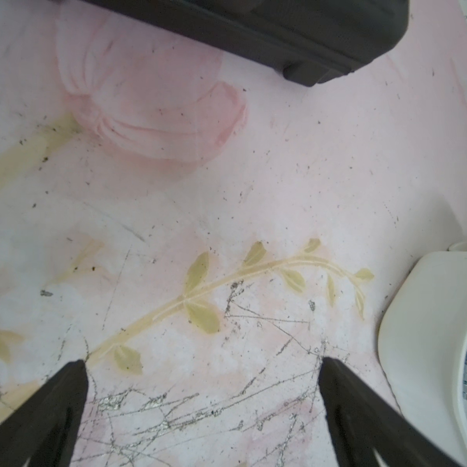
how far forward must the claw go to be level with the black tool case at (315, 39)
I'd say 10.8 cm.
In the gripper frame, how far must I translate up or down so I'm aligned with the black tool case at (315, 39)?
Shift 10.9 cm up.
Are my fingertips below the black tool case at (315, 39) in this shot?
Yes.
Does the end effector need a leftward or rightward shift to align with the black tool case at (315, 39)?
Right for the black tool case at (315, 39).
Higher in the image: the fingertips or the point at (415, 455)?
In the image, the fingertips appear higher than the point at (415, 455).
